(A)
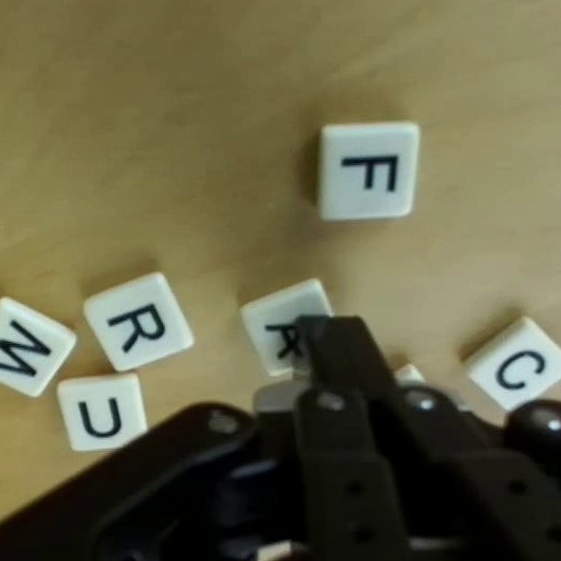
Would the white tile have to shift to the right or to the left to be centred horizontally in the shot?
Right

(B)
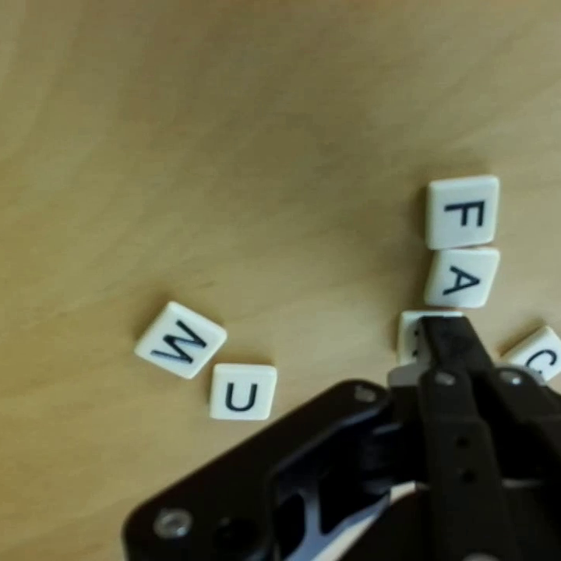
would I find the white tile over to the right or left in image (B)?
Left

